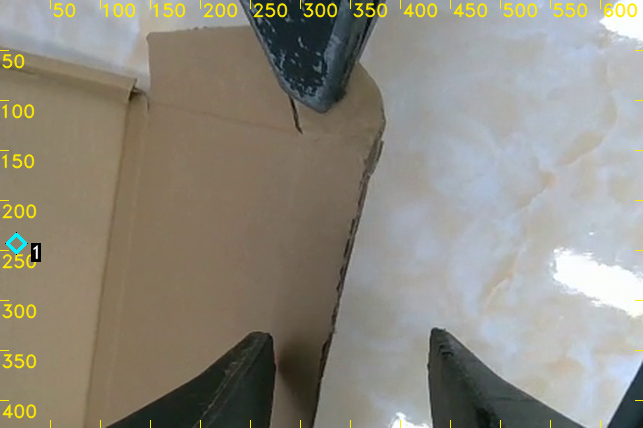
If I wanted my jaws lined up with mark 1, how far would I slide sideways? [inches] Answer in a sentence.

It comes to 6.1 in left.

